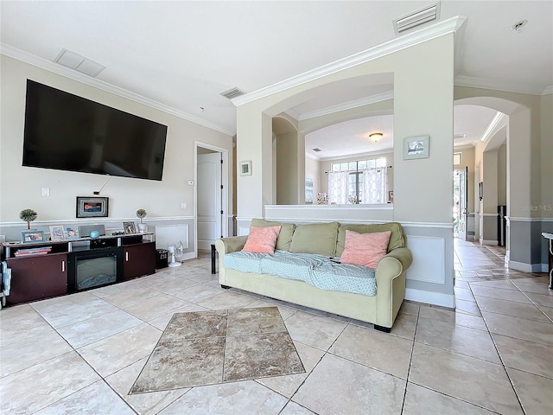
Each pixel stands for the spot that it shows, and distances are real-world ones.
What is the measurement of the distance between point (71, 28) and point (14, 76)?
108 cm

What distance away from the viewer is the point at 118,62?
10.1ft

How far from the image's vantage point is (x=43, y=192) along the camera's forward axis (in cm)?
308

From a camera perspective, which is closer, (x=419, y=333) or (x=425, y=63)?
(x=419, y=333)

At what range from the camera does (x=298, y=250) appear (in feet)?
9.93

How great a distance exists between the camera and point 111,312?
2404 millimetres

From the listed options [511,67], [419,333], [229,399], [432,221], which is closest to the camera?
[229,399]

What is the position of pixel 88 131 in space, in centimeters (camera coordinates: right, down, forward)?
(-246, -99, 317)

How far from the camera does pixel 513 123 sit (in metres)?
4.08

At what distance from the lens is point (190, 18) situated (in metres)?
2.35

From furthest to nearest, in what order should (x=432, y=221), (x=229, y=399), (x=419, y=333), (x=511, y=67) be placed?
(x=511, y=67) > (x=432, y=221) > (x=419, y=333) > (x=229, y=399)

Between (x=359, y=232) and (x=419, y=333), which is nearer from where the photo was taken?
(x=419, y=333)

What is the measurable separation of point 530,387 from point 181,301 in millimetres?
2818

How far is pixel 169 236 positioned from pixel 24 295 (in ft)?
7.00

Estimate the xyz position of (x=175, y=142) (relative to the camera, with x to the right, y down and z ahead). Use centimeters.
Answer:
(-194, -125, 466)

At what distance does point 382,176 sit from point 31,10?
853 centimetres

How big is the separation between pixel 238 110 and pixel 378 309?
12.1 ft

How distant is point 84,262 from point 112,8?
111 inches

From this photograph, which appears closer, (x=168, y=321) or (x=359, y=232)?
(x=168, y=321)

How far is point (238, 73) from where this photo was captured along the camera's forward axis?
3.34 meters

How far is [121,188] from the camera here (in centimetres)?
387

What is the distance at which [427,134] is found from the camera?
2.58 m

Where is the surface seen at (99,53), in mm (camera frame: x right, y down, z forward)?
(-2099, -1832, 2877)
